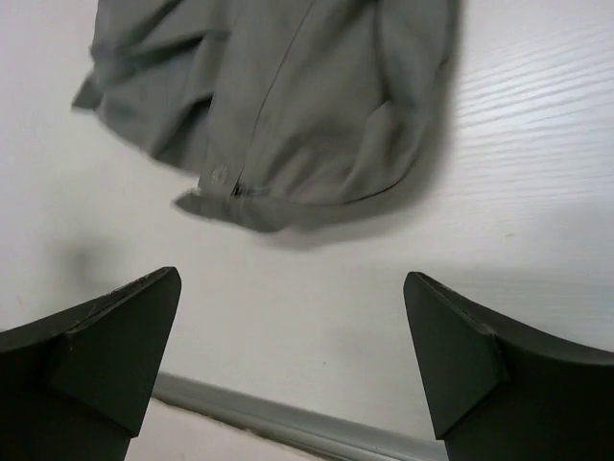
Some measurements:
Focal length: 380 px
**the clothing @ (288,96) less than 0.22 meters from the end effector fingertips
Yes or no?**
yes

